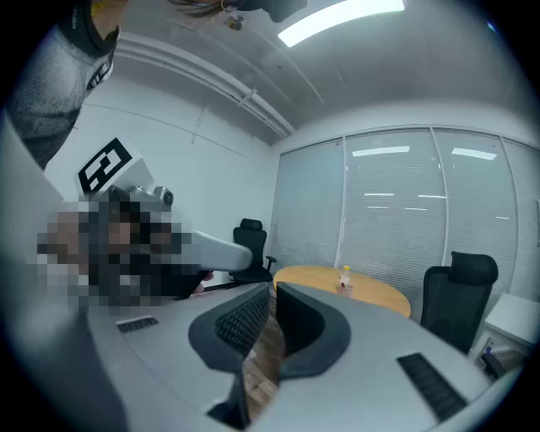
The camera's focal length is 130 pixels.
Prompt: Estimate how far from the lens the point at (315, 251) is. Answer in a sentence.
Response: The point at (315, 251) lies at roughly 157.0 cm from the camera.

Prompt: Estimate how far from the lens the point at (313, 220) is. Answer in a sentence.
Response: The point at (313, 220) lies at roughly 164.5 cm from the camera.

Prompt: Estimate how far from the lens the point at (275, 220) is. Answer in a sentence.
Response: The point at (275, 220) lies at roughly 209.8 cm from the camera.

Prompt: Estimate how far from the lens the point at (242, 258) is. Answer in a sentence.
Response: The point at (242, 258) lies at roughly 11.8 cm from the camera.

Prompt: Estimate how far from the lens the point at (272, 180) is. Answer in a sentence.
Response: The point at (272, 180) lies at roughly 224.8 cm from the camera.

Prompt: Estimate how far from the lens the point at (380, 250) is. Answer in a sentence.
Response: The point at (380, 250) lies at roughly 105.5 cm from the camera.

